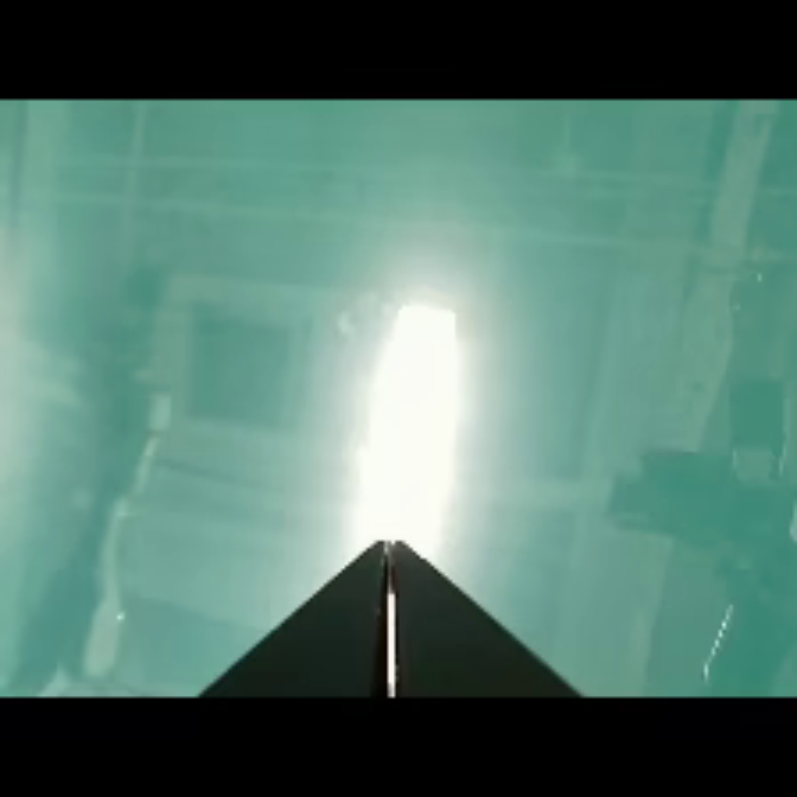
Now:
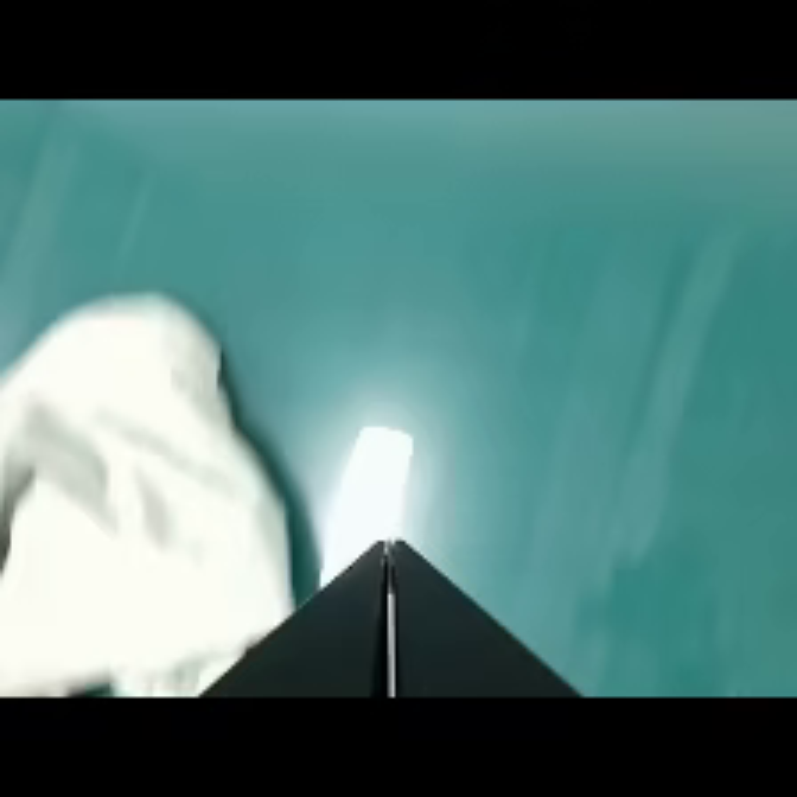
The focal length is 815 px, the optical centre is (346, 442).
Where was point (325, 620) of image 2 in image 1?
on the gripper
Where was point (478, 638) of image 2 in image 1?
on the gripper
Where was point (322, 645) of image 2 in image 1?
on the gripper
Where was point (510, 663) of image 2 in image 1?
on the gripper
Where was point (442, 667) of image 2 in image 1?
on the gripper
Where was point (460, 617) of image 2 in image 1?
on the gripper
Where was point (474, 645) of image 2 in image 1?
on the gripper
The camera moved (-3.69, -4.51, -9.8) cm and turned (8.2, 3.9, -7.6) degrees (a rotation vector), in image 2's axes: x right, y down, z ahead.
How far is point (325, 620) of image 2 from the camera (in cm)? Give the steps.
Same point in image 1: it moves with the camera, so can't triangulate
Depth ≈ 12.6 cm
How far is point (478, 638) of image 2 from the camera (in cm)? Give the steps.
Same point in image 1: it moves with the camera, so can't triangulate
Depth ≈ 11.9 cm
